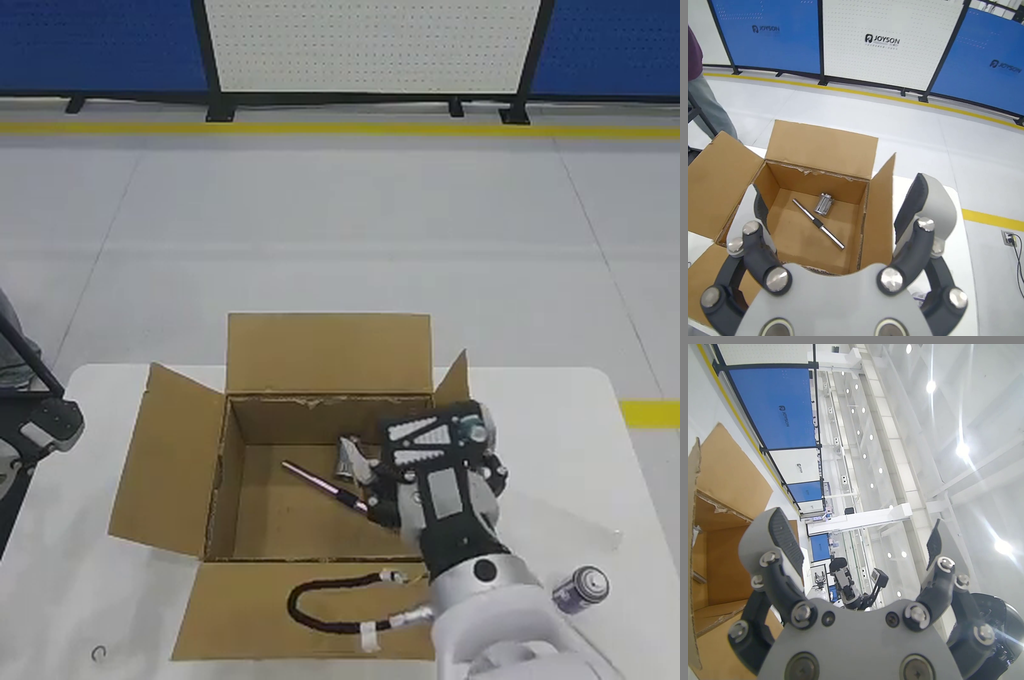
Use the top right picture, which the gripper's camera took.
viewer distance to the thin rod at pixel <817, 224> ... 44.5 cm
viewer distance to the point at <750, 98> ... 179.8 cm
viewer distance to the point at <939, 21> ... 157.0 cm
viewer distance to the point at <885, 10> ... 157.1 cm
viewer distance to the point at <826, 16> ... 164.6 cm
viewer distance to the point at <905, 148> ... 161.3 cm
